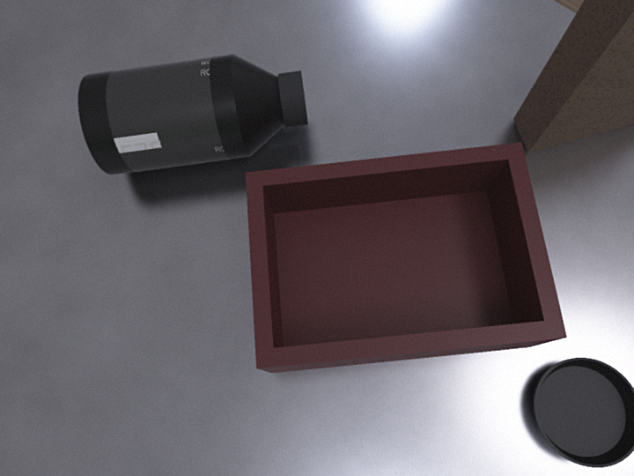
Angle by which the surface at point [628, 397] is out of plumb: 18 degrees
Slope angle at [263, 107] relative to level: 50 degrees
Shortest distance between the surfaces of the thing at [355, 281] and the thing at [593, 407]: 1.2 cm
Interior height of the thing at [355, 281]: 4.1 cm
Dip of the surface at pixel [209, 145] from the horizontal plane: 73 degrees
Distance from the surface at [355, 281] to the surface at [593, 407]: 13.7 cm
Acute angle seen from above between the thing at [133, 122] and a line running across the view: 7 degrees
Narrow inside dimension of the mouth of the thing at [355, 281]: 8.0 cm
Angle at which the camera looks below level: 73 degrees
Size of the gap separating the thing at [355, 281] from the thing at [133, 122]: 2.3 cm
